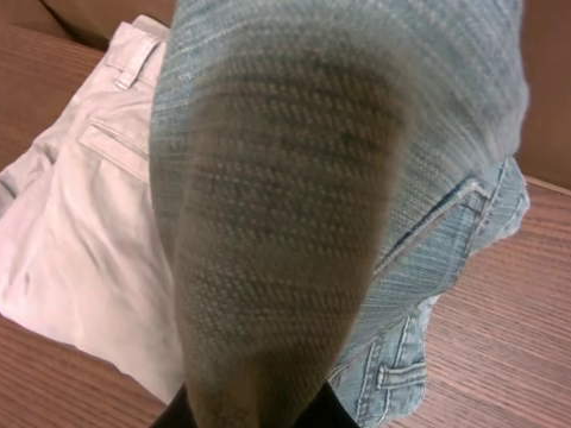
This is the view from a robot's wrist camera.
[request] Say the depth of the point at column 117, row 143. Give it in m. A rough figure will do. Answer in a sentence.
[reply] The point at column 117, row 143 has a depth from the camera of 0.29 m.
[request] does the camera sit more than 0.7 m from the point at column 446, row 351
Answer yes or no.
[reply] No
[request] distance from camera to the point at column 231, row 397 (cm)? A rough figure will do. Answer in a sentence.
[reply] Relative to the camera, the point at column 231, row 397 sits at a depth of 6 cm.
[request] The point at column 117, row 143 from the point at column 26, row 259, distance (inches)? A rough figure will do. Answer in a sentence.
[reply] The point at column 26, row 259 lies at a distance from the point at column 117, row 143 of about 5 in.
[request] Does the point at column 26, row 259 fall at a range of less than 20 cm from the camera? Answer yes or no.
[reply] No
